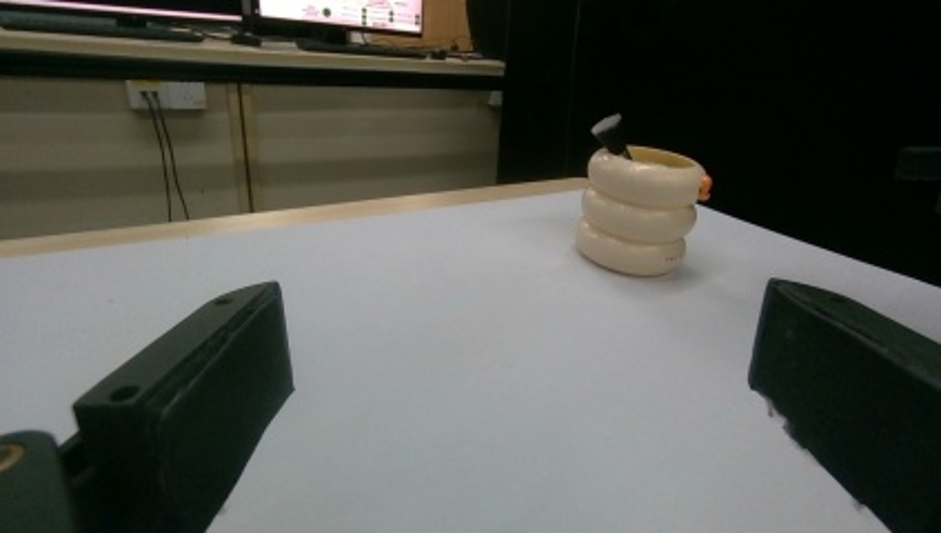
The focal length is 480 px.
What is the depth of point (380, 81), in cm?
120.1
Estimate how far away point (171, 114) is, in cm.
126.0
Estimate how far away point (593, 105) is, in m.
1.534
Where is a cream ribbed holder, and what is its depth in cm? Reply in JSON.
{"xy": [642, 194], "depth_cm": 39.7}
